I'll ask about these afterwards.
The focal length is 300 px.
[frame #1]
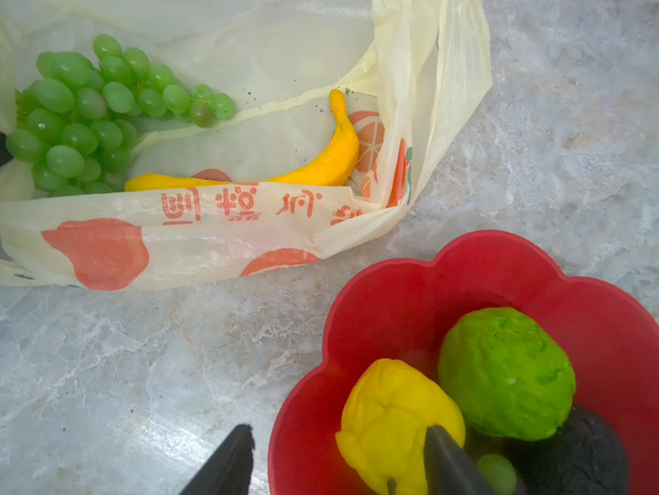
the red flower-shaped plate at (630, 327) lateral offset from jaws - right by 18.0 cm
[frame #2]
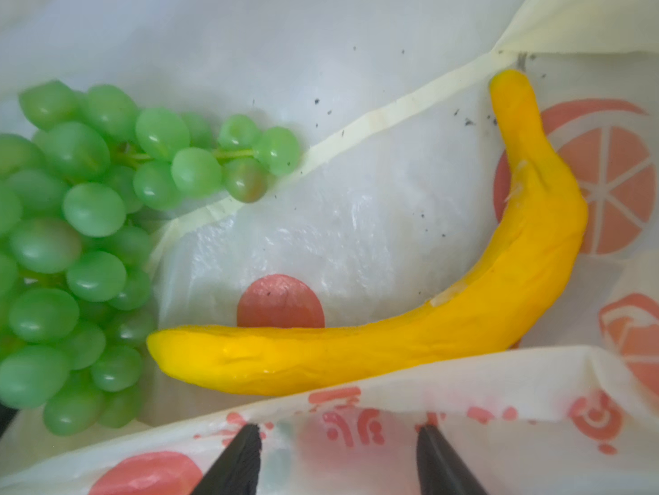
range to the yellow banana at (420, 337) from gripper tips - 4.2 cm
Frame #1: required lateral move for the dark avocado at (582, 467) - right
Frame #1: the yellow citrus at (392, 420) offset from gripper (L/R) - right by 2.4 cm
